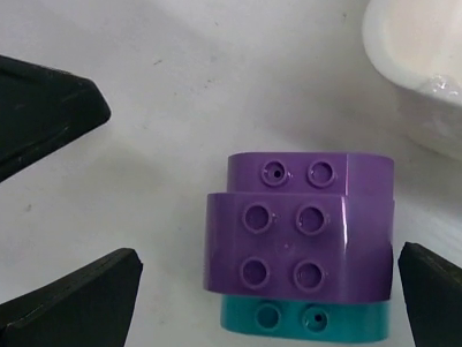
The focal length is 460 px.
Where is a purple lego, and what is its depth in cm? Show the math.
Pixel: (290, 239)
Edge pixels: (206, 225), (390, 230)
Apparent span = √((390 - 206)² + (230 - 225)²) = 184 px
Physical span ≈ 5.8 cm
Distance = focal length · physical span / apparent span = 460 · 5.8 / 184 = 14.5 cm
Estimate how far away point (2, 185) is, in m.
0.236
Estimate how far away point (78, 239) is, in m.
0.224
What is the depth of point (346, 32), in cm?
20.4
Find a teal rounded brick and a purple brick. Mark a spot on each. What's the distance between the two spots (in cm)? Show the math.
Teal rounded brick: at (363, 323), depth ≈ 14.9 cm
Purple brick: at (275, 173), depth ≈ 15.5 cm
Difference in the image plane ≈ 5.7 cm
Depth difference = 15.5 - 14.9 = 0.6 cm
Distance = √(difference in the image plane² + depth difference²) = √(5.7² + 0.6²) = 5.7 cm
